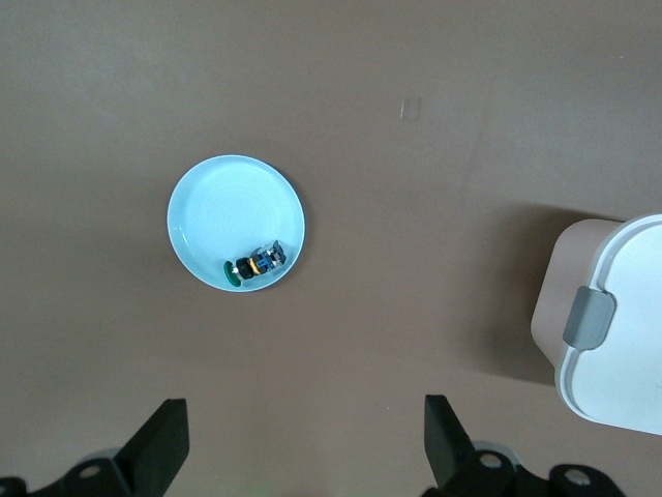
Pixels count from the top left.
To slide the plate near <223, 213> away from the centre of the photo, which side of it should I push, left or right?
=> Right.
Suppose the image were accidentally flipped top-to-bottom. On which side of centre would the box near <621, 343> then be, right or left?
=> Right.
